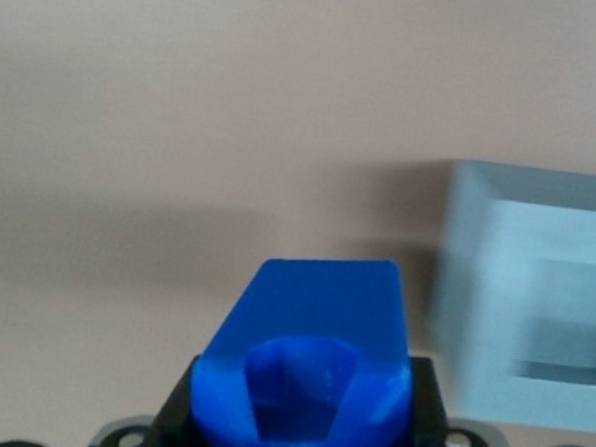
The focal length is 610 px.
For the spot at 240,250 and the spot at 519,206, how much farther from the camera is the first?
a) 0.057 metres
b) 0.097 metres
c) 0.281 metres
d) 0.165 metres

b

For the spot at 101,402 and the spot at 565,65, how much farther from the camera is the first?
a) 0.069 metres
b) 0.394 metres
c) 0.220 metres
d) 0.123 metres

a

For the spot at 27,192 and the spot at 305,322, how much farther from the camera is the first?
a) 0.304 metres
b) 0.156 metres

b

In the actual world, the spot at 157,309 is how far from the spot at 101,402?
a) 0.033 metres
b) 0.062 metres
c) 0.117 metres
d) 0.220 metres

b

